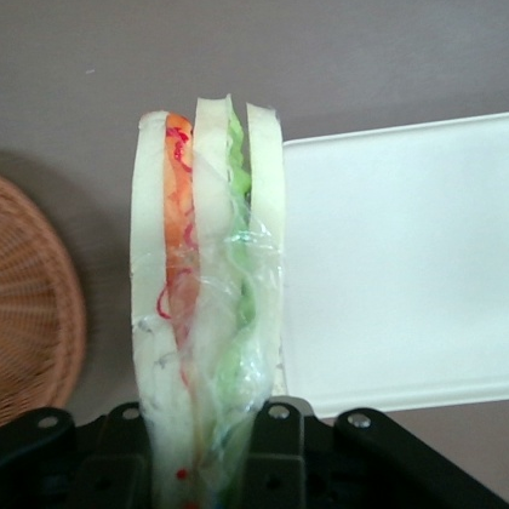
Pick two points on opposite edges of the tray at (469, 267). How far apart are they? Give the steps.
Physical span ≈ 26.7 cm
Edge pixels: (450, 121), (478, 401)
Span in pixels = √((478 − 450)² + (401 − 121)²) = 281 px
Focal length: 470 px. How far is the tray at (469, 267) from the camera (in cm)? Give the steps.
Distance = focal length × physical span / span in pixels = 470 × 26.7 / 281 = 44.7 cm
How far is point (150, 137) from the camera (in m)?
0.155
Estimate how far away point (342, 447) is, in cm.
10.9
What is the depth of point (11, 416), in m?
0.440
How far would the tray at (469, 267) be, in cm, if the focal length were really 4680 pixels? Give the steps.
Distance = focal length × physical span / span in pixels = 4680 × 26.7 / 281 = 444.7 cm
